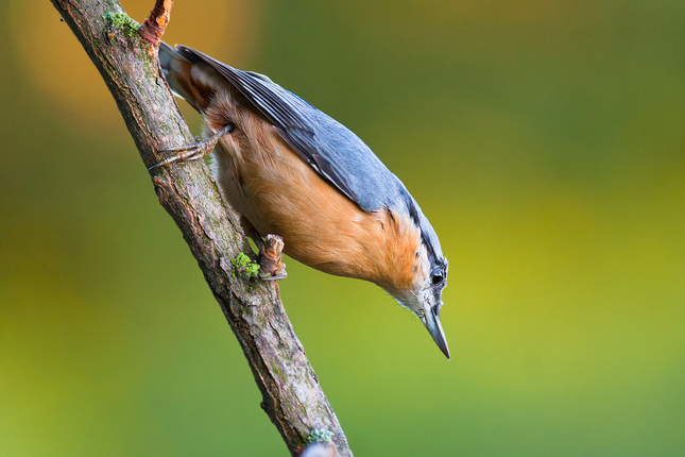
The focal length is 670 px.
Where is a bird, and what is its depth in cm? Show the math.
Location: (309, 183)
Opposite edges: (158, 51), (447, 347)
Apparent size = √((447 - 158)² + (347 - 51)²) = 414 px
Real size ≈ 13.0 cm
Depth = focal length × real size / apparent size = 670 × 13.0 / 414 = 21.0 cm
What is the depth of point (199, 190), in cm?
18.8
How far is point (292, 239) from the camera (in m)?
0.207
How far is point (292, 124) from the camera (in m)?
0.209
